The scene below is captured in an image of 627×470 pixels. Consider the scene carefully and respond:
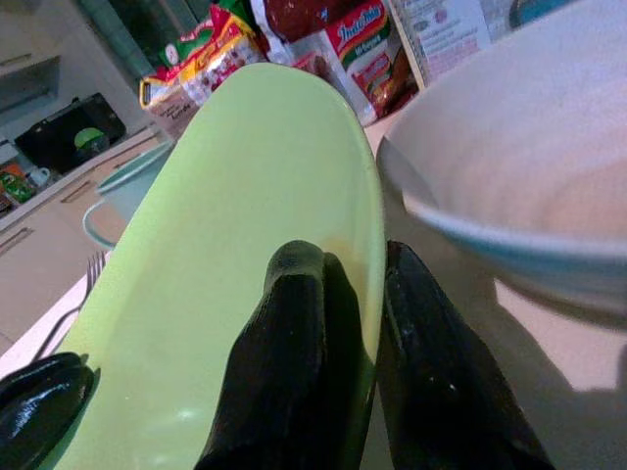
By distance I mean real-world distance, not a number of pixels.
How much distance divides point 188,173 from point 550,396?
0.668 feet

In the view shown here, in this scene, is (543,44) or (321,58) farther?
(321,58)

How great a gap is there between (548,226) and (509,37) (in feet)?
0.27

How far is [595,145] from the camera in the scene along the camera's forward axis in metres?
0.16

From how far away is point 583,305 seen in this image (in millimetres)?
125

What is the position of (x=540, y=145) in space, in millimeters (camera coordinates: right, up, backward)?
(96, 36, -167)

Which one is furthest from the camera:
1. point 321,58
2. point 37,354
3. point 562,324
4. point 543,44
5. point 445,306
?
point 321,58

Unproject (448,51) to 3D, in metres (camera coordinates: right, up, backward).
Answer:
(0.092, 0.123, -0.269)

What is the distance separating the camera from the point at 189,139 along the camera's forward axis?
0.23 metres

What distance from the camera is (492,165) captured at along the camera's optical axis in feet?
0.55

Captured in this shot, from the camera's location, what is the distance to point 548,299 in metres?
0.13

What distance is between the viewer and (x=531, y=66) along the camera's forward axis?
166mm

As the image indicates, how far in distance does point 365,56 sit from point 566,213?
0.843 ft

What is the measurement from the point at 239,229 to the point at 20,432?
0.459ft

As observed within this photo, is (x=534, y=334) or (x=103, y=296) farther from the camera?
(x=103, y=296)

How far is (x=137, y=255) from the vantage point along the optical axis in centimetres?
24.7

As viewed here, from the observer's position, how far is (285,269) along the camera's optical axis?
3.03 inches

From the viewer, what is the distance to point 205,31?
49.8cm

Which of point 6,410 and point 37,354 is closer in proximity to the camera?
point 6,410

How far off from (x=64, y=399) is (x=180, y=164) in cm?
14.4

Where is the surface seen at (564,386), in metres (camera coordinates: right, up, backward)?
(0.071, -0.045, -0.112)

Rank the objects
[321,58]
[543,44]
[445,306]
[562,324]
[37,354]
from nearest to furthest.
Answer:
[445,306], [562,324], [543,44], [37,354], [321,58]

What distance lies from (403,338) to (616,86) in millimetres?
166
